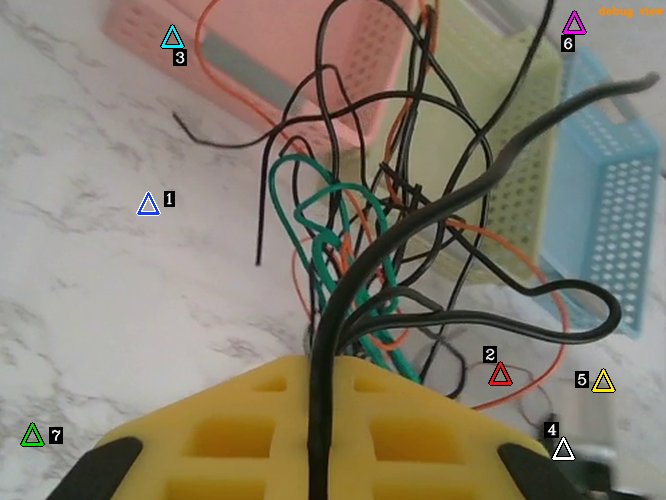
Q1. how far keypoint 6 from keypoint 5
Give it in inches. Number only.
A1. 18

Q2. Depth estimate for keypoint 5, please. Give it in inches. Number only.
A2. 27

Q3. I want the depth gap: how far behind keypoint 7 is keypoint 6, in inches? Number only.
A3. 14

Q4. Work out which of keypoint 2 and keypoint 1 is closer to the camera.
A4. keypoint 1

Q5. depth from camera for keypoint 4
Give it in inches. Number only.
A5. 10

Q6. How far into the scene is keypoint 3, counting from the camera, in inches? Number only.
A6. 13

